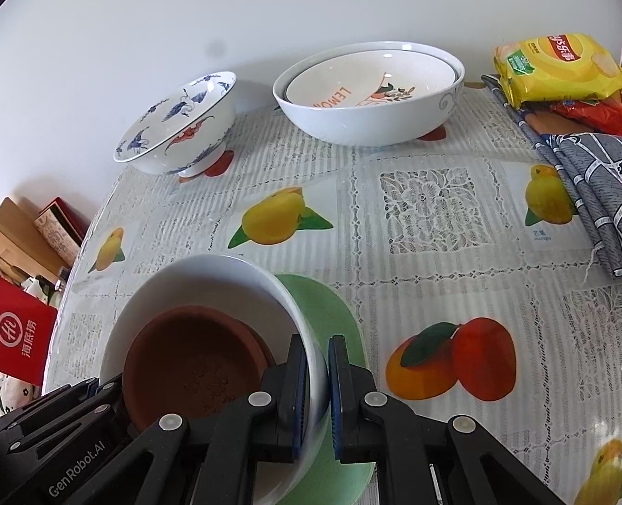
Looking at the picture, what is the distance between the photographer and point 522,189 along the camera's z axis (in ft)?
0.632

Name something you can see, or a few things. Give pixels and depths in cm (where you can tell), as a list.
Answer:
- blue-and-red crane bowl (177,125)
- red bag (9,329)
- green plate (330,315): 14.3 cm
- small brown clay bowl (191,363): 11.9 cm
- white bowl (199,278): 13.7 cm

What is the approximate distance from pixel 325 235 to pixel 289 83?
0.191 metres

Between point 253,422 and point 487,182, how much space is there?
241mm

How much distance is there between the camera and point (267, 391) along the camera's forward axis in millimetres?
81

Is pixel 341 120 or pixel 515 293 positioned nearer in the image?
pixel 515 293

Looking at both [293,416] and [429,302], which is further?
[429,302]

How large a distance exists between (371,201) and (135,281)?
0.810 feet

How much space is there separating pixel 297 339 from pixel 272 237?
5.47 inches

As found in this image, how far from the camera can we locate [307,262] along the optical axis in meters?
0.215

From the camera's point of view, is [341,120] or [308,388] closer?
[308,388]

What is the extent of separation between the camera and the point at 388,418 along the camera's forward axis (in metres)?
0.066

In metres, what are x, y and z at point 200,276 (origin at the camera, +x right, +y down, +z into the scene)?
(-0.056, 0.011, 0.136)

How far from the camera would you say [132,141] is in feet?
1.046

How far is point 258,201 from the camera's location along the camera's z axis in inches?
10.31

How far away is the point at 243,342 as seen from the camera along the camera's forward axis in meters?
0.113

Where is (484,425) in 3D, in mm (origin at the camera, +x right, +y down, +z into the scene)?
(100, 98, 120)

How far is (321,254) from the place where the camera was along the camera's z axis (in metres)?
0.214
